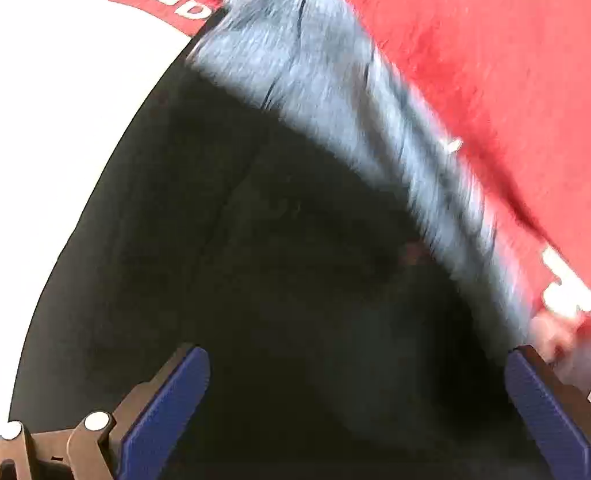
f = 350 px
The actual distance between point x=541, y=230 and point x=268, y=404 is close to 0.311 meters.
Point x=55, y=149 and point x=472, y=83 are 0.288 meters apart.
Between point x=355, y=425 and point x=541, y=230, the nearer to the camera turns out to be point x=355, y=425.
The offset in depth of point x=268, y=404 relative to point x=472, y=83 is -0.061 meters.
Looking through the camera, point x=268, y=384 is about 0.171 meters away.
